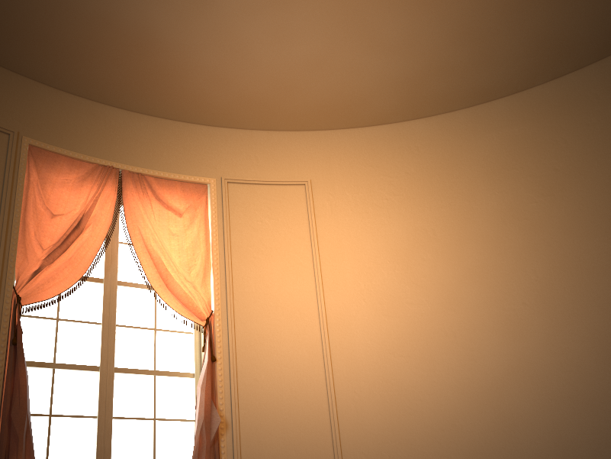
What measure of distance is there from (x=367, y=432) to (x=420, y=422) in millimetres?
363

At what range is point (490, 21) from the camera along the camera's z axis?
4.70 metres

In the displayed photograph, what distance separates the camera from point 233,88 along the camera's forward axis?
5.05 meters

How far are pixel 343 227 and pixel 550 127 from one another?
174cm

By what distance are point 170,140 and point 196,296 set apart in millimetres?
1292

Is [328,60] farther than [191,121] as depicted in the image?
No

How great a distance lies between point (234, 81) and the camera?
499 cm

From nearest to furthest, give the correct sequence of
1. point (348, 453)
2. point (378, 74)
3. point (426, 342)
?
1. point (348, 453)
2. point (426, 342)
3. point (378, 74)

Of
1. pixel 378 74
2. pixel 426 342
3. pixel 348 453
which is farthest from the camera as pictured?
pixel 378 74

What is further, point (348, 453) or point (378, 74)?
point (378, 74)

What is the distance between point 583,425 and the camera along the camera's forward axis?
4236 mm

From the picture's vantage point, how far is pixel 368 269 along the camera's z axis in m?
5.01

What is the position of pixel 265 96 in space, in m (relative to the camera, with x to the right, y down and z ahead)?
(-0.31, -1.01, 5.17)

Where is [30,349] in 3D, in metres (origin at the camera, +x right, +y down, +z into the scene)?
(-1.70, 0.74, 4.18)

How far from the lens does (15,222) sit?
13.9 ft

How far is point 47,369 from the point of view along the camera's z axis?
4.18 metres

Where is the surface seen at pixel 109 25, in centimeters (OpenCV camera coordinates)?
(-126, -131, 441)

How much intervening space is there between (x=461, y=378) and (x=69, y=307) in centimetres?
266

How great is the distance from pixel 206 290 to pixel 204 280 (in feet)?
0.25

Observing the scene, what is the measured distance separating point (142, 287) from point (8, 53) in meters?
1.79

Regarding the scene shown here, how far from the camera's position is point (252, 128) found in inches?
217

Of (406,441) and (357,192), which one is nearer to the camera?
(406,441)

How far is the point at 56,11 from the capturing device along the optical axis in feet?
14.0
